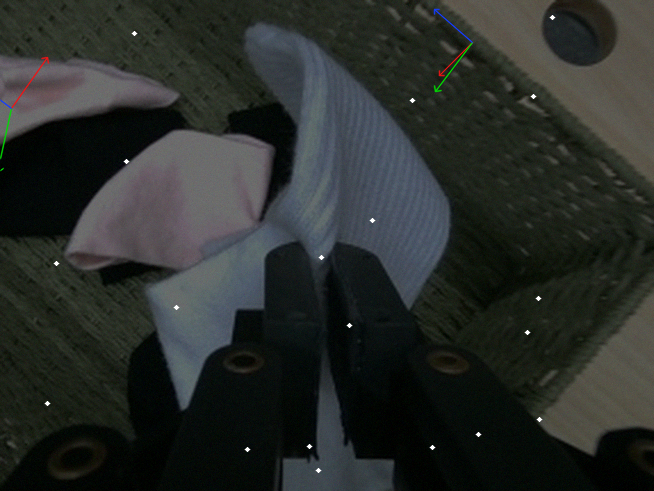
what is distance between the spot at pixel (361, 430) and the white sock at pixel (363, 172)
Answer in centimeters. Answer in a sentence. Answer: That's roughly 7.4 centimetres.
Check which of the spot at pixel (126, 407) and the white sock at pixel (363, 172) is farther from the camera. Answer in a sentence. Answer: I think the spot at pixel (126, 407).
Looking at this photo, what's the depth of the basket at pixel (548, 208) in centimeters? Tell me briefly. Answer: 24.9 centimetres or so.
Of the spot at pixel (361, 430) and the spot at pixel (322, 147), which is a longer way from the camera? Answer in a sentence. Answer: The spot at pixel (322, 147) sits farther back.
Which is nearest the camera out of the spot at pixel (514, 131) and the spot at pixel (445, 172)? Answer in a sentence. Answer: It's the spot at pixel (514, 131).
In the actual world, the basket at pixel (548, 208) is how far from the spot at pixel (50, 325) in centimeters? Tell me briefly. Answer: About 27.4 centimetres apart.
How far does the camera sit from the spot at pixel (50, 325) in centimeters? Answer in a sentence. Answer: It's 27.2 centimetres away.
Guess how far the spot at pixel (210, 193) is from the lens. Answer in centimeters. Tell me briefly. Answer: Looks like 27.4 centimetres.
